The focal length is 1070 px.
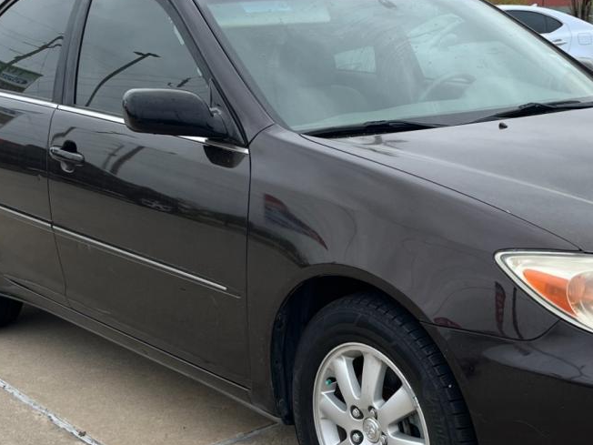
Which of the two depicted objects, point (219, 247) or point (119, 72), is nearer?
point (219, 247)

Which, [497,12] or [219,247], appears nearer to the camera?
[219,247]

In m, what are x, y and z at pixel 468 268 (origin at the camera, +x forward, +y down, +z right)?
(2.43, 0.11, 0.39)

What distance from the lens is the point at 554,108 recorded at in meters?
3.54

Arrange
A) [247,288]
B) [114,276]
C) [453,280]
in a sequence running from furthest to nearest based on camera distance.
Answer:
[114,276]
[247,288]
[453,280]

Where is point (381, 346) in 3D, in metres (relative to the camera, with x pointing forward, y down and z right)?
(2.62, 0.30, 0.21)

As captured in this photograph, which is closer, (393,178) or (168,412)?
(393,178)

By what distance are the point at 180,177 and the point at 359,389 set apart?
0.93 meters

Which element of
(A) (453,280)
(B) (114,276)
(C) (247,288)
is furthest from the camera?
(B) (114,276)

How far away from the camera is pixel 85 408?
4040mm

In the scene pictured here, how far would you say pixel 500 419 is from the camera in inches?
92.9

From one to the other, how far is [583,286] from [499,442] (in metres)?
0.41

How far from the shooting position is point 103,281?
3.76m

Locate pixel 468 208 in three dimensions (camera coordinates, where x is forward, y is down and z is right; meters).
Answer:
(2.51, -0.03, 0.41)

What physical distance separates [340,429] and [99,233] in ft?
4.06

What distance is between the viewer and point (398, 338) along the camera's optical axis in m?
2.55

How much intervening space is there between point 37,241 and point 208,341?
1.10 metres

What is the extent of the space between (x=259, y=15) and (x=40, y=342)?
2.05 m

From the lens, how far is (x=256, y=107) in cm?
316

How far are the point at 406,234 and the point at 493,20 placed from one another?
1795mm

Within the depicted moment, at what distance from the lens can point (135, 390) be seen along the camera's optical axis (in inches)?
165

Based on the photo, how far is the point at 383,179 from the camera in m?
2.72

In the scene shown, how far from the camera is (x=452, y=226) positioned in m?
2.51
